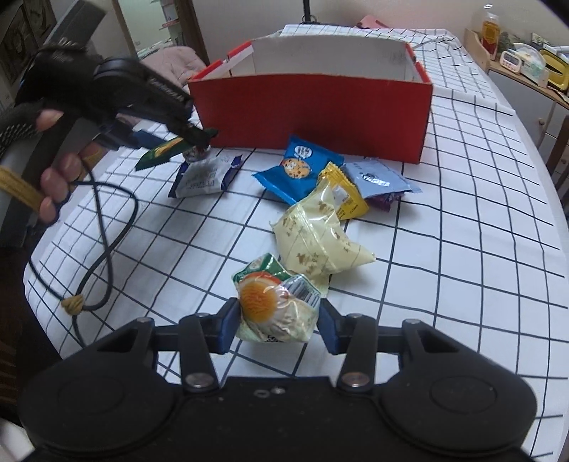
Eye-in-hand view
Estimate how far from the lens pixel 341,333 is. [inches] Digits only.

3.7

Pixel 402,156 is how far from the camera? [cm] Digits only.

27.6

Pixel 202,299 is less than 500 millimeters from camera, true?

Yes

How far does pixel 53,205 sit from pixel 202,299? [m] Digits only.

0.148

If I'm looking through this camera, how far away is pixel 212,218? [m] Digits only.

0.274

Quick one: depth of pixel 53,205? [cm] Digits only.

13.7

